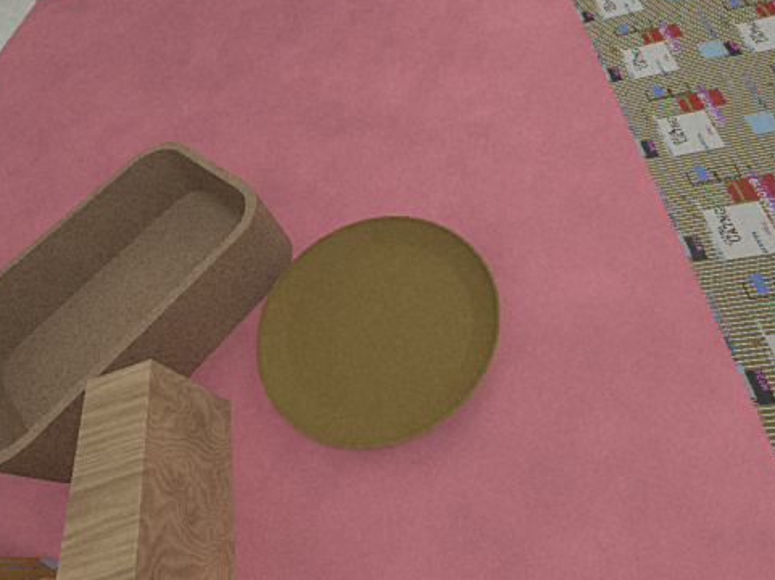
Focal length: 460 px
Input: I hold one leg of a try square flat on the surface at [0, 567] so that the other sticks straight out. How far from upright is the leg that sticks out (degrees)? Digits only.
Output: 90
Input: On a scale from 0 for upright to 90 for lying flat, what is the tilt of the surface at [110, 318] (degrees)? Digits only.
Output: 90
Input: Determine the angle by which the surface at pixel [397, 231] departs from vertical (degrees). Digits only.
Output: 63
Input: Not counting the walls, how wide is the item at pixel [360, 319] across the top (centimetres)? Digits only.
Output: 13
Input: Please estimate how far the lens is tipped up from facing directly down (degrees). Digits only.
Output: 33
